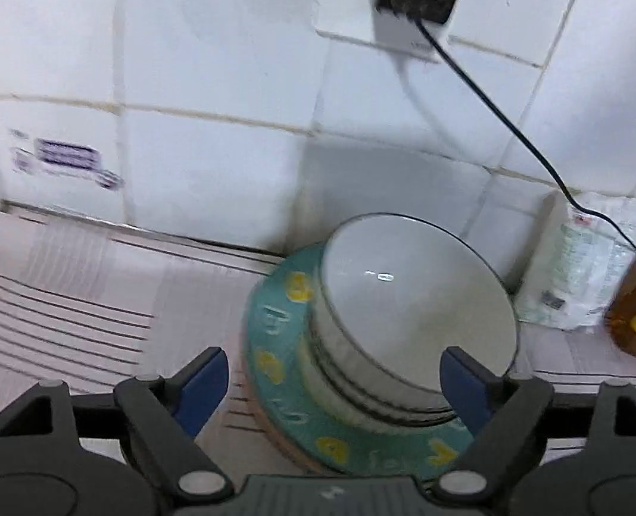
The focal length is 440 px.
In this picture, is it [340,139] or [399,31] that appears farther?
[340,139]

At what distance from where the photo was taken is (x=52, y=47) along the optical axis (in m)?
0.272

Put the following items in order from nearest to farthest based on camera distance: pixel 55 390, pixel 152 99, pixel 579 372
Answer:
pixel 55 390
pixel 152 99
pixel 579 372

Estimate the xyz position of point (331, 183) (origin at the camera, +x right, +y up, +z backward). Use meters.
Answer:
(0.011, 0.061, -0.360)

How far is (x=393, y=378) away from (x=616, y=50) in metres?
0.291

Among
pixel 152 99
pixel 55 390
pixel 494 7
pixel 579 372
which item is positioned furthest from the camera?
pixel 579 372

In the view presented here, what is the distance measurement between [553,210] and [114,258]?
1.241 ft

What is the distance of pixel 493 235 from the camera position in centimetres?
39.0

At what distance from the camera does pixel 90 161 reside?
0.345 m

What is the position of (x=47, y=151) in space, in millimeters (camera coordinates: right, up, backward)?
(-240, 94, -335)

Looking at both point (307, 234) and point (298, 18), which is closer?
point (298, 18)

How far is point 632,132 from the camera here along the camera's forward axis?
30.2 centimetres

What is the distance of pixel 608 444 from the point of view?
0.200ft

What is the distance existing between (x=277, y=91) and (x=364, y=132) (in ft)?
0.237

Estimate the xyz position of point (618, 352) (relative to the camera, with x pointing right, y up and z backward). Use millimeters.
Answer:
(319, -100, -390)

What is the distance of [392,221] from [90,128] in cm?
25.6

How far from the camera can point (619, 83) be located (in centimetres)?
27.5

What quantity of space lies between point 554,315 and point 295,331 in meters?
0.245

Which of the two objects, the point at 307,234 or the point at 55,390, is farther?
the point at 307,234

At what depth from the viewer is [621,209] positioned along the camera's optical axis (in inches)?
12.87

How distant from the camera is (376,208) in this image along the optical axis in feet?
1.237

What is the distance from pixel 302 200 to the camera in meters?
0.372

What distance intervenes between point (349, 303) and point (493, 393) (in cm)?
12.0
